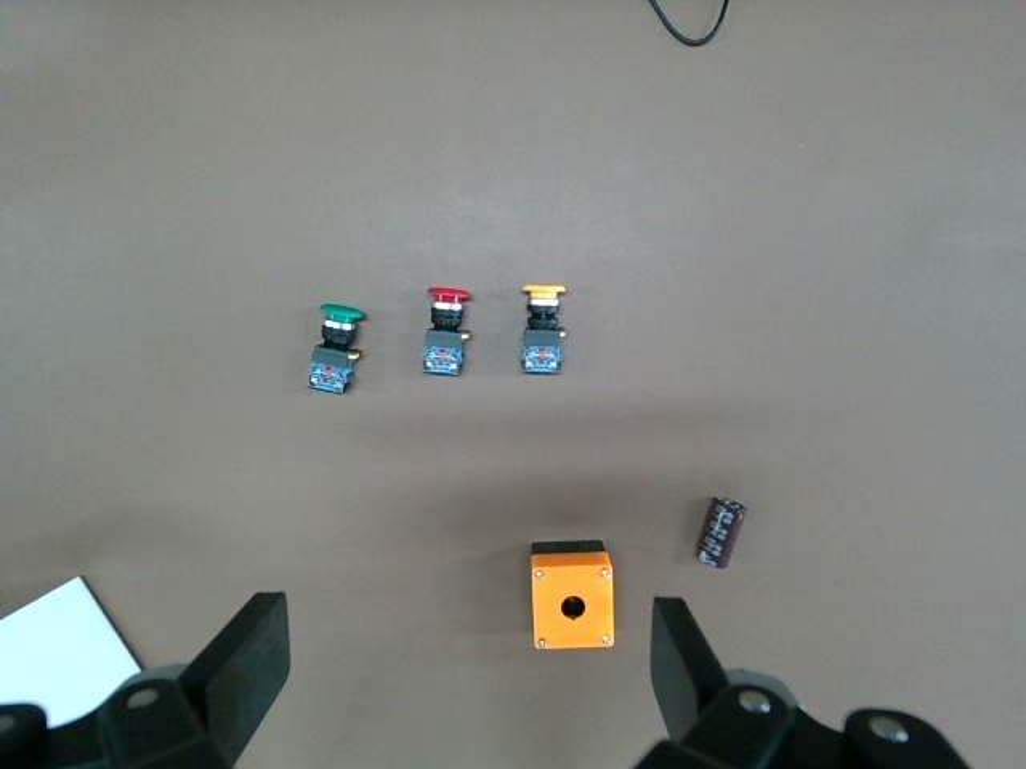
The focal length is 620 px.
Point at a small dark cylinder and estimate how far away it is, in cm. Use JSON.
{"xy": [720, 529], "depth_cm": 58.6}
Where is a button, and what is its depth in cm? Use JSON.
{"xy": [334, 348], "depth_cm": 56.7}
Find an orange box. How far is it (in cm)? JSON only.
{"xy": [573, 595], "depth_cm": 55.6}
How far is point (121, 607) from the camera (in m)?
0.626
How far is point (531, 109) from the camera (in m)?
0.562
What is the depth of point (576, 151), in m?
0.566
